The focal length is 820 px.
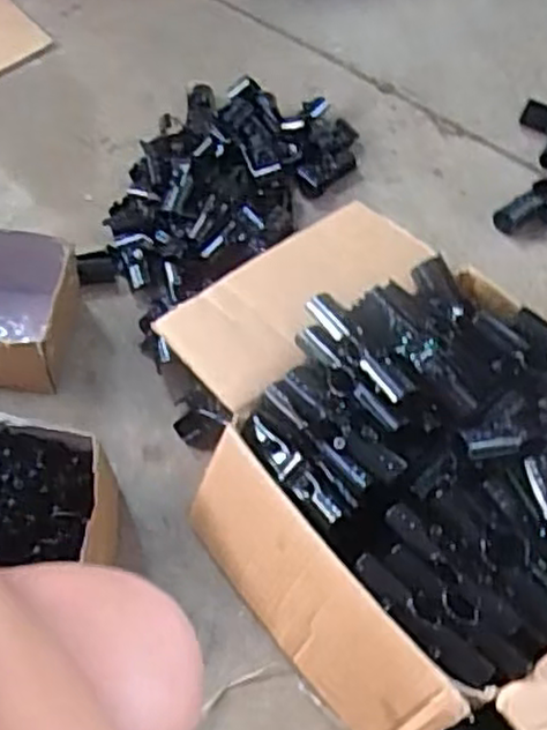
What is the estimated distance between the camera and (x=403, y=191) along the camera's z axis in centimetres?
106.3

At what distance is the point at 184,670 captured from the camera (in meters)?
0.362

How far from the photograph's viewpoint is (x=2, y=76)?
118.8 cm

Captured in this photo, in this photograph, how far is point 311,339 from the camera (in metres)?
0.739

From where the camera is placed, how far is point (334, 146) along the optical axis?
1.059 m

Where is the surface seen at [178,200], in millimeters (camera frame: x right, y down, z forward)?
(-114, -190, 988)

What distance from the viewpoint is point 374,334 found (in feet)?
2.323

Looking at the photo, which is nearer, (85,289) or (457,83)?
(85,289)

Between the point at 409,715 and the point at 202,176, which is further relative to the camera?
the point at 202,176

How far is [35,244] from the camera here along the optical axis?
88.2 cm

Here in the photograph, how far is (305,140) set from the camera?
3.448ft

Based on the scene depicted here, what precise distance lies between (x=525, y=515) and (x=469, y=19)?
83.6 cm

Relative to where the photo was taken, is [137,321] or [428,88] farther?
[428,88]

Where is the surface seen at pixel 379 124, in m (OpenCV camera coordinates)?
(0.134, -0.308, 1.121)

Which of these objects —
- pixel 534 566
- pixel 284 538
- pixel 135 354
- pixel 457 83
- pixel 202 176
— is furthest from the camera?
pixel 457 83

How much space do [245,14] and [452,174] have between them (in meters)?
0.418

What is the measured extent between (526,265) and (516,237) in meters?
0.037

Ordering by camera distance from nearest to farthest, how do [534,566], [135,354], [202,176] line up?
[534,566] → [135,354] → [202,176]

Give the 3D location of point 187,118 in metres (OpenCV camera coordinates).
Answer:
(-0.114, -0.315, 1.102)

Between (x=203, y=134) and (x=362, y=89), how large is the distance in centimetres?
24.0

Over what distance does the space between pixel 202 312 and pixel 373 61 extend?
0.581m

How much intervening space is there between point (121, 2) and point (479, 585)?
1056mm

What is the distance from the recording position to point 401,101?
114.2 centimetres
